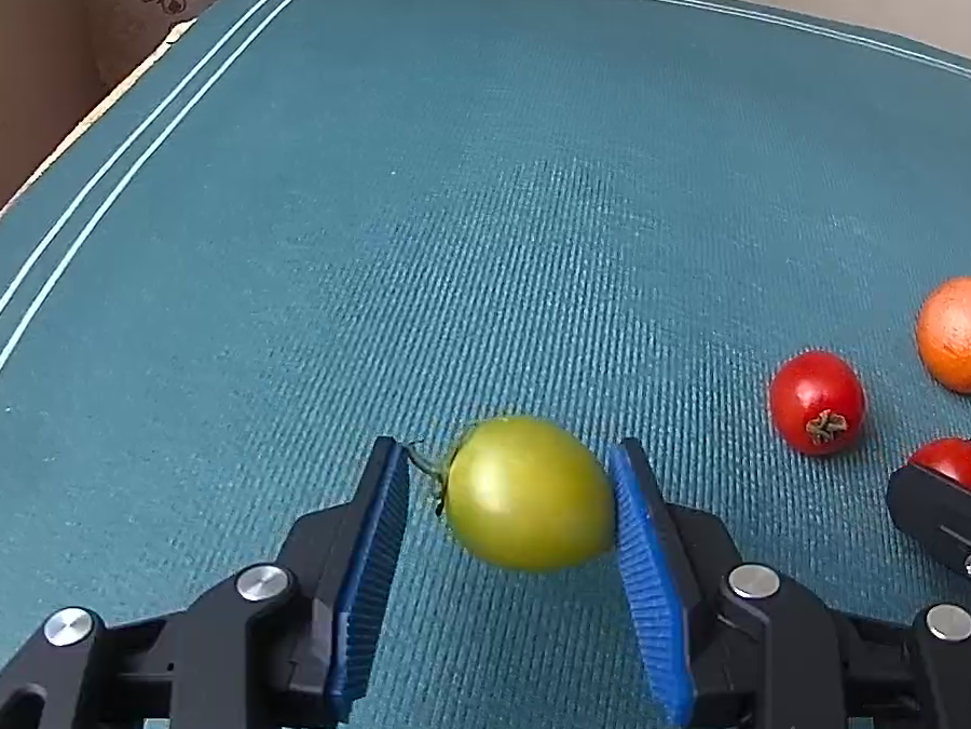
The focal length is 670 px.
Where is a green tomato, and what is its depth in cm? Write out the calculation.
Location: (524, 493)
Edge pixels: (443, 493), (611, 493)
Apparent span = 611 − 443 = 168 px
Real span ≈ 2.9 cm
Depth = focal length × real span ÷ apparent span = 670 × 2.9 ÷ 168 = 11.6 cm
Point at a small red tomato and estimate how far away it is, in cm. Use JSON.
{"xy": [812, 395], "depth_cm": 16.4}
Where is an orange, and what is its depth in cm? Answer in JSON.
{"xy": [969, 341], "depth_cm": 17.7}
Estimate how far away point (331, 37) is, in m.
0.325
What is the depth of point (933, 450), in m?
0.142
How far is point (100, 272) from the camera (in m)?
0.199
